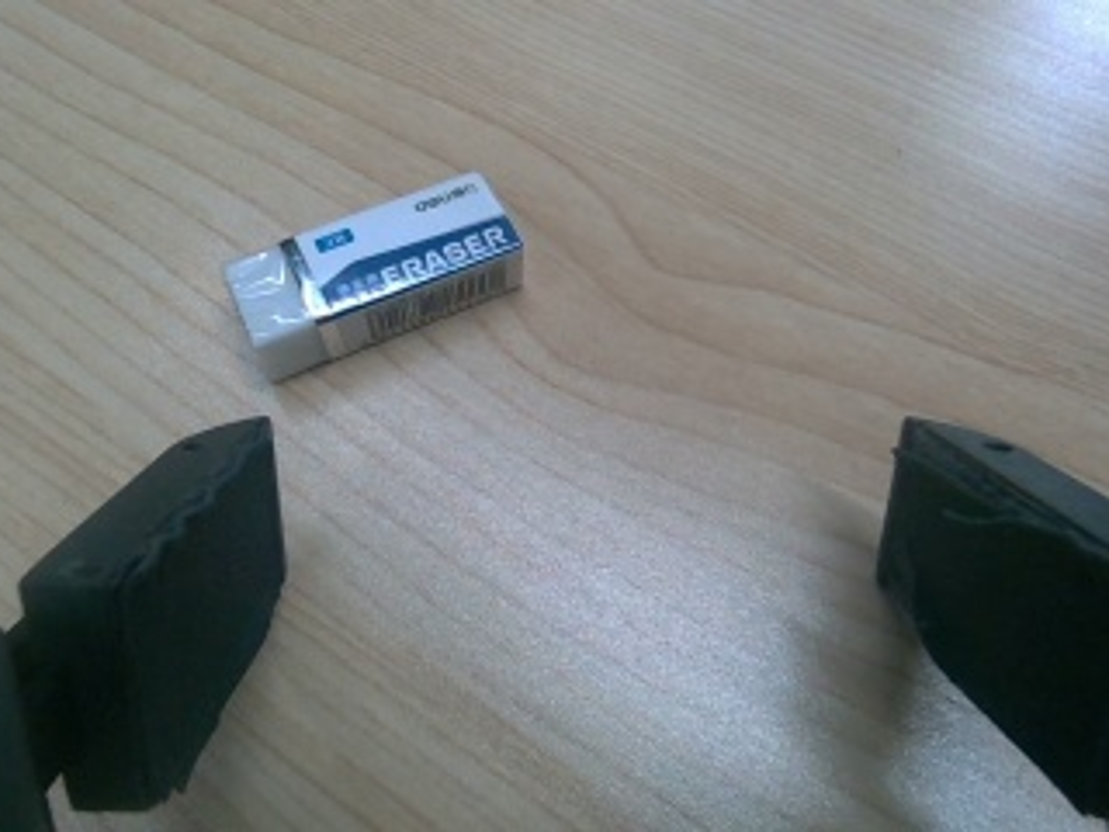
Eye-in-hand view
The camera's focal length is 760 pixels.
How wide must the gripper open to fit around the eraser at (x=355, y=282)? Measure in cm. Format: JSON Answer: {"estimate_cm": 1.9}
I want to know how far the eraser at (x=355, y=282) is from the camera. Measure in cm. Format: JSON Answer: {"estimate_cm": 11.4}
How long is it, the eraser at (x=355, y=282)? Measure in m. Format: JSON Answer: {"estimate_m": 0.044}
